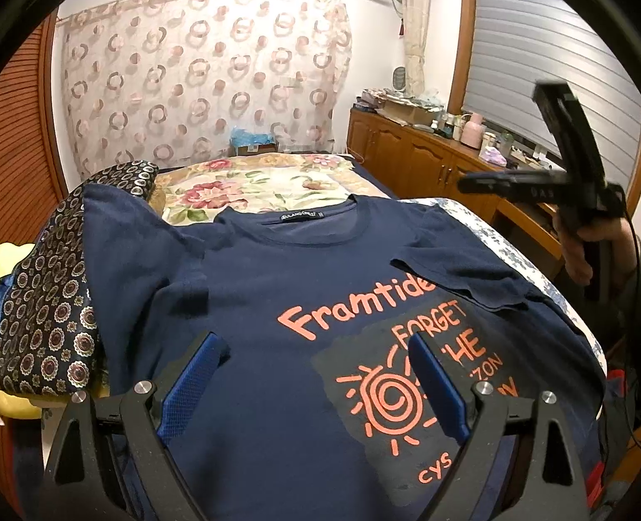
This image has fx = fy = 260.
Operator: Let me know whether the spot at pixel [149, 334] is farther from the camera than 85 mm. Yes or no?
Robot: Yes
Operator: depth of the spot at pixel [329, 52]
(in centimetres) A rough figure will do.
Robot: 153 cm
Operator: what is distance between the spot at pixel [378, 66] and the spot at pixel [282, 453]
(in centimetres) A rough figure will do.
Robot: 248 cm
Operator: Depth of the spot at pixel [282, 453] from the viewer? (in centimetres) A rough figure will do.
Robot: 13 cm
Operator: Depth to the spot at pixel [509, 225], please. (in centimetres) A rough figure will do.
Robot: 116 cm
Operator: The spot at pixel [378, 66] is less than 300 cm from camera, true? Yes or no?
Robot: Yes
